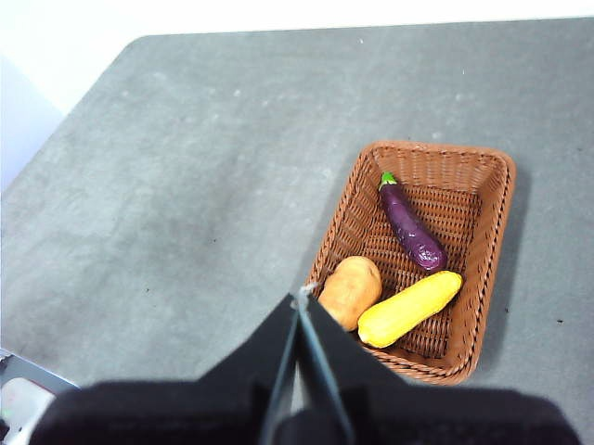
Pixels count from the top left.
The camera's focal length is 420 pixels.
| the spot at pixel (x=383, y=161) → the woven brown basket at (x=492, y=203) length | 15.0 centimetres |
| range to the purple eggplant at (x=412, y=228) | 49.1 centimetres |
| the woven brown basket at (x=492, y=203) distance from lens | 49.2 centimetres |
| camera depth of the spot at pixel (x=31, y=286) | 68.9 centimetres |
